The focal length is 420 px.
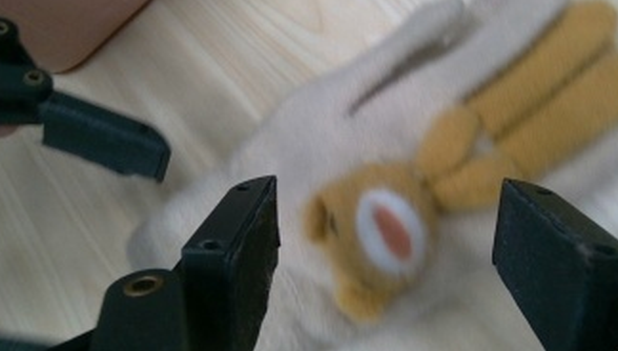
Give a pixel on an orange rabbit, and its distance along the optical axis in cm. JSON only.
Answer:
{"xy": [391, 224], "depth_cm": 11.7}

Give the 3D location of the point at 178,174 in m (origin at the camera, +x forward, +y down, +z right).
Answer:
(0.208, 0.000, -0.063)

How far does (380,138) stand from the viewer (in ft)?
0.471

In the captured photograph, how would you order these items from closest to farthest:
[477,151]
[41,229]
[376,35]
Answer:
[477,151]
[376,35]
[41,229]

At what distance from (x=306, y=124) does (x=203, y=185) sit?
0.148 feet

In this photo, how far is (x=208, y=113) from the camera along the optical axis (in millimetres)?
210

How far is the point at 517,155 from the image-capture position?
13.7 cm

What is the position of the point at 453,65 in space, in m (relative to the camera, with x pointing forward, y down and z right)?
(0.147, -0.040, 0.053)

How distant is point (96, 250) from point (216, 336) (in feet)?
0.547

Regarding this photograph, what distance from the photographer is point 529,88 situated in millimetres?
138

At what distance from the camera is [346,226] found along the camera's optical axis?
122 mm

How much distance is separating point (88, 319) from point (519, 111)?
21.0cm

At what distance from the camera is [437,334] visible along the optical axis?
153 mm

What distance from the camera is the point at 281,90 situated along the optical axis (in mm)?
200

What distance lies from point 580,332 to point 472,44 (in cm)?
11.4

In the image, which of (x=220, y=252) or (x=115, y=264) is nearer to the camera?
(x=220, y=252)

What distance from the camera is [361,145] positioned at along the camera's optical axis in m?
0.144

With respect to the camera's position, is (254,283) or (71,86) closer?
(254,283)
